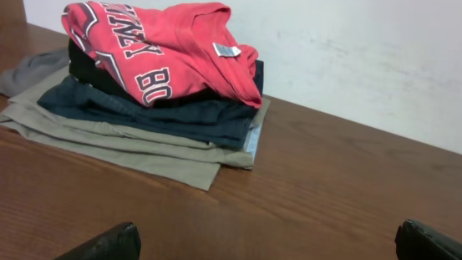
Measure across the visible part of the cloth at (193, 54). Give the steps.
True size: about 22.8 cm
Edges: (87, 54), (257, 55)
Size in the image = sqrt((257 - 87)^2 + (55 - 54)^2) = 170 px
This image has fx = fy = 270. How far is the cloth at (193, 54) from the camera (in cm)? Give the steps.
Distance = focal length * true size / size in the image = 270 * 22.8 / 170 = 36.2 cm
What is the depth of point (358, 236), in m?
0.336
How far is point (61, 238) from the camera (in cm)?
23.3
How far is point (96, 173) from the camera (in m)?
0.301
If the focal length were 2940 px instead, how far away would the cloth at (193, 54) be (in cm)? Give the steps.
Distance = focal length * true size / size in the image = 2940 * 22.8 / 170 = 394.3 cm
